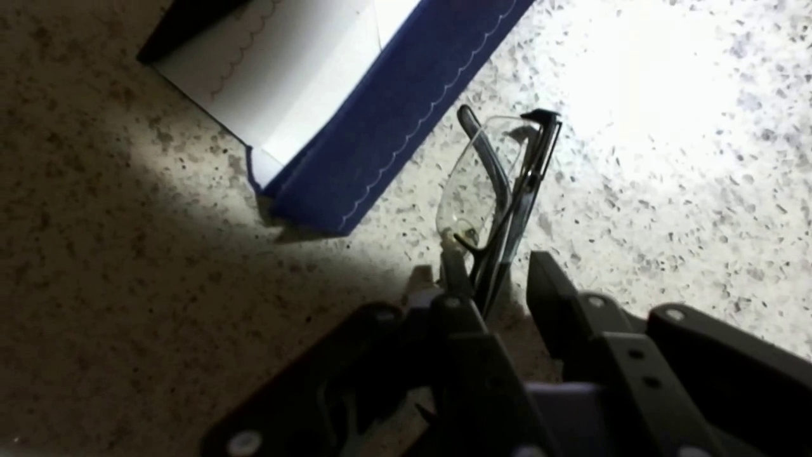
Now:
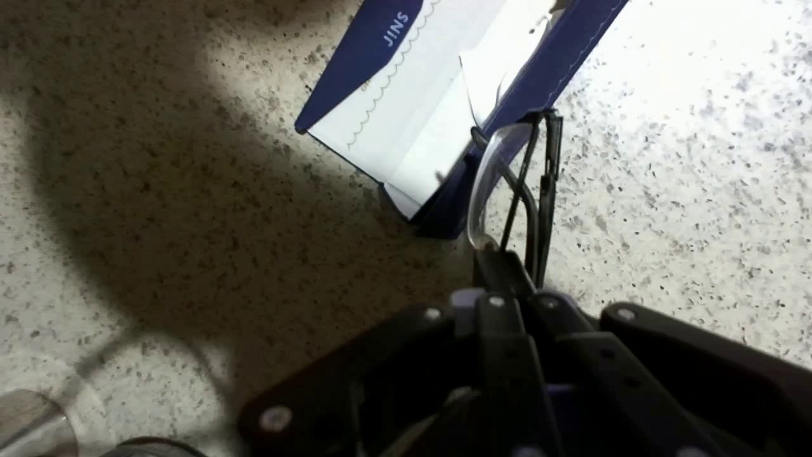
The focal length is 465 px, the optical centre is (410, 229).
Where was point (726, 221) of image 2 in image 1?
[708, 231]
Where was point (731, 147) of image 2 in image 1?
[719, 132]
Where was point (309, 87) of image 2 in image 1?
[164, 9]
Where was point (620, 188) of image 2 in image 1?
[573, 177]
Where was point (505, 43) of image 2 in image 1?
out of view
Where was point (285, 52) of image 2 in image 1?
out of view
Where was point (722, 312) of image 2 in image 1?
hidden
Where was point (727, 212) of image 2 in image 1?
[711, 219]
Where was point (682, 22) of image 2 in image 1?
out of view
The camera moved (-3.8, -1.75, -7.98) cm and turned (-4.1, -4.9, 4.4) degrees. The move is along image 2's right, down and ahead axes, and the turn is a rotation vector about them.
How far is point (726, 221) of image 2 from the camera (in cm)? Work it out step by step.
Match in image 1: (708, 231)
Lens distortion: small
Without the rotation = (708, 231) rotated by (4.1, 4.9, -4.4) degrees = (767, 171)
Shift in y = 171 - 221 = -50 px
Pixels from centre = 171 - 229 = -58 px
Depth = (focal length * move down - pixels from centre * move ahead) / shift = (465 * (-1.75) - (-58) * (-7.98)) / (-50) = (-813.75 - 462.84) / (-50) = -1276.59 / (-50) = 25.5 cm
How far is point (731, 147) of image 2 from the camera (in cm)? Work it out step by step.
Match in image 1: (719, 132)
Lens distortion: small
Without the rotation = (719, 132) rotated by (4.1, 4.9, -4.4) degrees = (777, 62)
Shift in y = 62 - 147 = -85 px
Pixels from centre = 62 - 229 = -167 px
Depth = (focal length * move down - pixels from centre * move ahead) / shift = (465 * (-1.75) - (-167) * (-7.98)) / (-85) = (-813.75 - 1332.66) / (-85) = -2146.41 / (-85) = 25.3 cm
